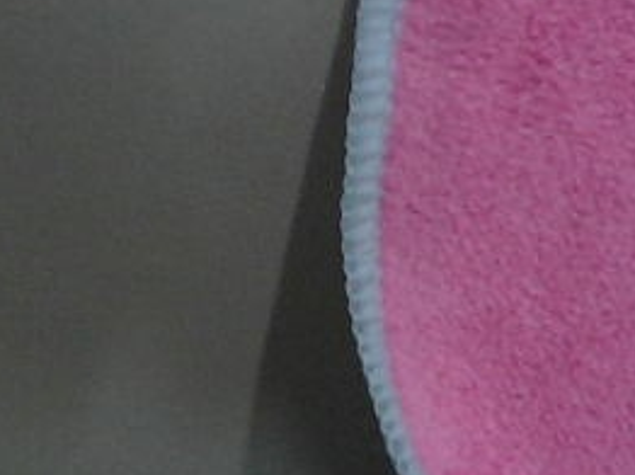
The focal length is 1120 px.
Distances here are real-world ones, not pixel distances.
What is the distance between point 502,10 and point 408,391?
0.061m

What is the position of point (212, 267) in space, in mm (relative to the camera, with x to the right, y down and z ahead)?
(-15, 4, 169)

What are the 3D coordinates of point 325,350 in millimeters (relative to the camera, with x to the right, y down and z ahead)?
(1, 17, 175)

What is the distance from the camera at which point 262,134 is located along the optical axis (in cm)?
16.6

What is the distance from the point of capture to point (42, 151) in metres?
0.160

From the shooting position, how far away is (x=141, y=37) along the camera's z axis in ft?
0.525

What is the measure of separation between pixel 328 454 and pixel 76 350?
0.042 metres

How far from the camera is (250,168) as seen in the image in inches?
6.57

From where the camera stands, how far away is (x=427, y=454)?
179 mm

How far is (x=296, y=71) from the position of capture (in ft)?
0.543

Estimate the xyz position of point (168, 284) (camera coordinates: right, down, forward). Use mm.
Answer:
(-21, 7, 168)

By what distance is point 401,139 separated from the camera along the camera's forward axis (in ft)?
0.555

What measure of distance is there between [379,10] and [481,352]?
56mm

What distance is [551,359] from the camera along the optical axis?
0.593ft

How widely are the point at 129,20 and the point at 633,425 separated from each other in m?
0.104

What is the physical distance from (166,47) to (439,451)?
0.247 ft

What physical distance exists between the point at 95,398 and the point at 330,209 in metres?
0.043

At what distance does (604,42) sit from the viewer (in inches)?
6.80
